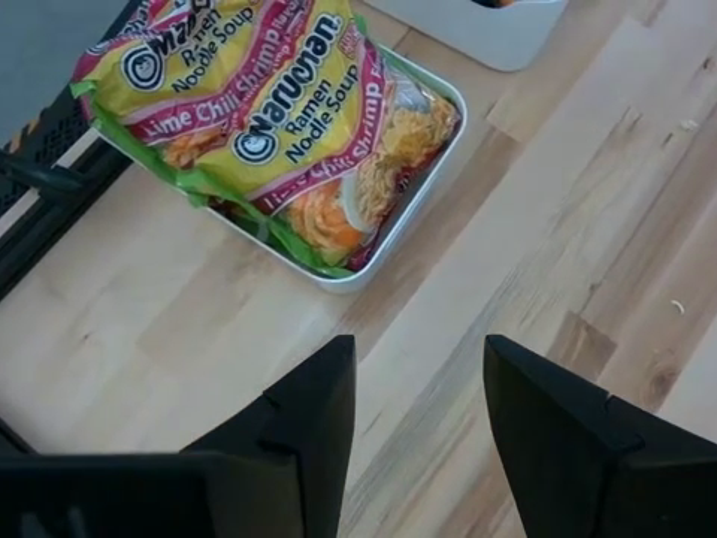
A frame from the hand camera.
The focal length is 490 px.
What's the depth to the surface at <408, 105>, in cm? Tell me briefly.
Looking through the camera, the surface at <408, 105> is about 25.7 centimetres away.
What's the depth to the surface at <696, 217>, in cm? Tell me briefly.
Looking through the camera, the surface at <696, 217> is about 34.2 centimetres away.
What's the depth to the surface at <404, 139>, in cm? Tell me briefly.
Looking through the camera, the surface at <404, 139> is about 25.8 centimetres away.
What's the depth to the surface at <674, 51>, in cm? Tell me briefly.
Looking through the camera, the surface at <674, 51> is about 37.6 centimetres away.
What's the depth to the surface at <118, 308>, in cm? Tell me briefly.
Looking through the camera, the surface at <118, 308> is about 33.9 centimetres away.
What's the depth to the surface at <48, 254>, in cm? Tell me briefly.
Looking through the camera, the surface at <48, 254> is about 35.1 centimetres away.
